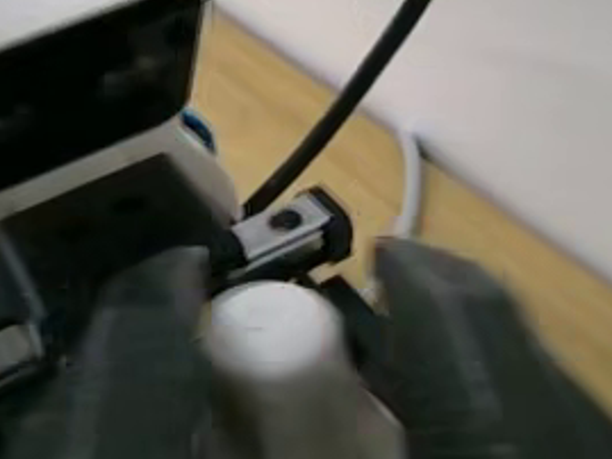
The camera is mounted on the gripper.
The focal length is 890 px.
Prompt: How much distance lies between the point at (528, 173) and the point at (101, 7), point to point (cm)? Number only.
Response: 29.0

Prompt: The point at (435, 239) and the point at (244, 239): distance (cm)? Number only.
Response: 25.5

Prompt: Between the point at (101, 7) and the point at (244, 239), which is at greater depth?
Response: point at (244, 239)

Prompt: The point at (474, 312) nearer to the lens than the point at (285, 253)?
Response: Yes.

